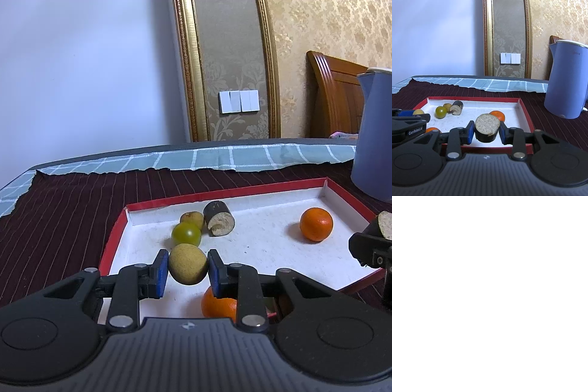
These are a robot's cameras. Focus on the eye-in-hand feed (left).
Need depth of the light checked cloth at (219, 159) from the camera. (in cm) Roughly is fine. Reply in plain English.
Answer:
Roughly 51 cm from the viewpoint.
Where along the depth axis is the tan round fruit at (187, 263), counting from the camera in cm? Roughly is fine. Reply in plain English.
Answer:
Around 13 cm.
I need the actual distance from the green fruit at (186, 235) to the small tan fruit at (192, 217), not the on-screen one. (in cm) Roughly is fine. Reply in plain English.
Answer:
Roughly 3 cm in a straight line.
How much distance lies between the spot at pixel (309, 155) and the tan round fruit at (187, 263), point to point in cm? Roughly is fine. Reply in plain English.
Answer:
Estimated: 48 cm.
Give me the range from the camera to the wooden headboard at (335, 91). (in cm) Roughly is fine. Reply in plain English.
Answer:
Somewhere near 85 cm.
For this image, determine the depth of the spot at pixel (270, 30). (in cm) Roughly is fine. Reply in plain English.
Answer:
Roughly 72 cm from the viewpoint.
Depth reading at the spot at pixel (49, 168) in cm? Roughly is fine. Reply in plain English.
Answer:
Somewhere near 64 cm.
